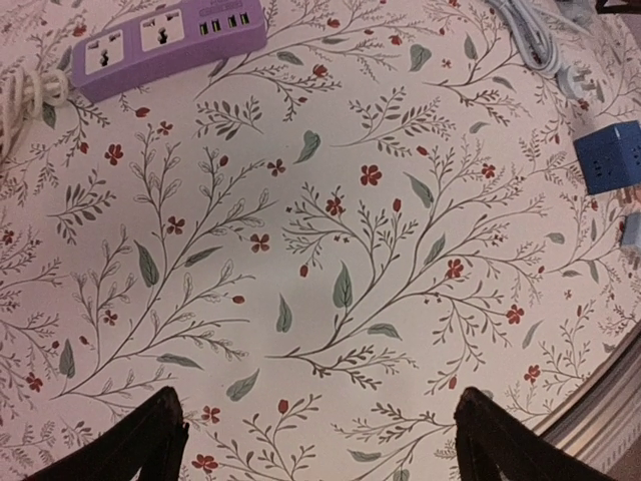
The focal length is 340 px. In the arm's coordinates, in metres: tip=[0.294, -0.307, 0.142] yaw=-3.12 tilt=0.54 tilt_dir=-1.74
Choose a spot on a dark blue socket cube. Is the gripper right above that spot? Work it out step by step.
Dark blue socket cube: pixel (608, 152)
Going straight down, the gripper lands at: (296, 331)
Error right in the image ≈ 0.279 m
Error up in the image ≈ 0.144 m
Image right, in the arm's axes = (cos(yaw), sin(yaw)) = (cos(-3.12), sin(-3.12)) = (-1.000, -0.022)
Image up, in the arm's axes = (-sin(yaw), cos(yaw)) = (0.022, -1.000)
Move = error right · image right + error up · image up = 0.279 · (-1.000, -0.022) + 0.144 · (0.022, -1.000) = (-0.276, -0.150) m
Goal = tip + move = (0.294, -0.307) + (-0.276, -0.150) = (0.018, -0.457) m
Distance to move = √((-0.276)² + (-0.150)²) = 0.314 m
Lined up (within 0.02 m)? 0.314 ≥ 0.02, so no
